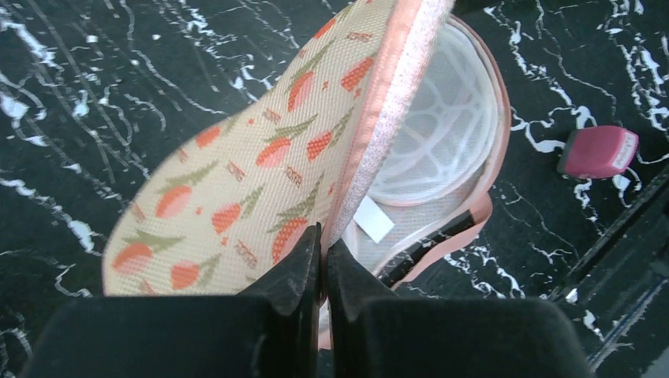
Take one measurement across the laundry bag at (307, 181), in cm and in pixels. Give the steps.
Physical size ≈ 17.1 cm
Edges: (246, 109), (381, 268)
Size in the image = √((381 − 246)² + (268 − 109)²) = 209 px
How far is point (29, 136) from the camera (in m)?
0.26
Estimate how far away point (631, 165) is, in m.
0.33
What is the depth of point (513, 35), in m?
0.31
